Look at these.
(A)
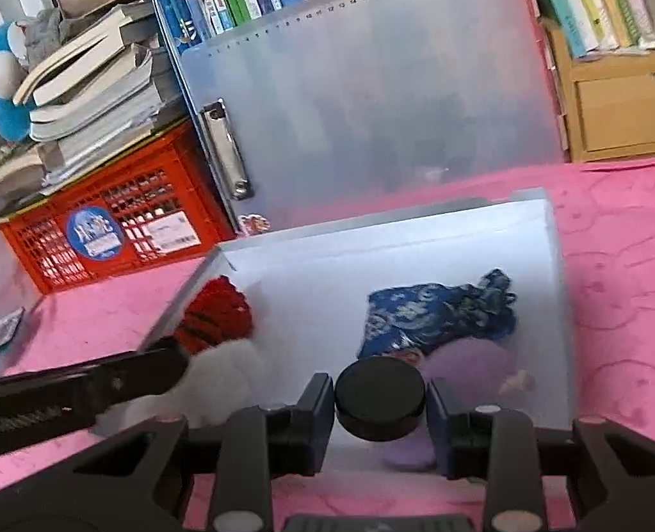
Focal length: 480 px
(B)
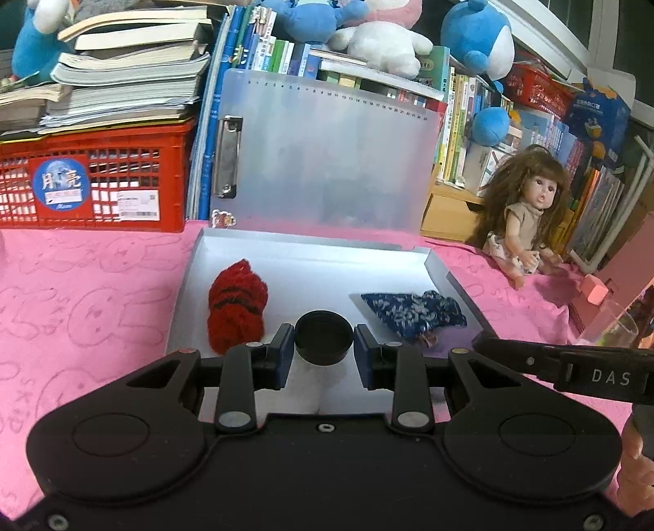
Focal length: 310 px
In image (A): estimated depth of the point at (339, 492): 21.8 centimeters
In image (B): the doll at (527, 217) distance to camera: 46.3 centimeters
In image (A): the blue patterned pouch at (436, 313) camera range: 25.2 centimeters
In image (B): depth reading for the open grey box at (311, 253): 36.7 centimeters
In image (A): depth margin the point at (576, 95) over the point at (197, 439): 28.4 centimeters
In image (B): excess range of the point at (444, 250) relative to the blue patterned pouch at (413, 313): 21.9 centimeters
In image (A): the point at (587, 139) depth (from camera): 38.8 centimeters
